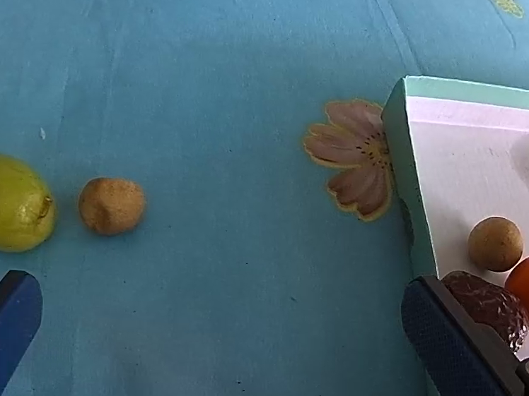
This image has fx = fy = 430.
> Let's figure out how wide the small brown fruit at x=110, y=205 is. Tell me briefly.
I'd say 27 millimeters.
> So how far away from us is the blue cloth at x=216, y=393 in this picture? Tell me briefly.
Around 136 millimeters.
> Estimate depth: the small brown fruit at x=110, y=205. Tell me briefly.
Roughly 160 millimeters from the viewpoint.
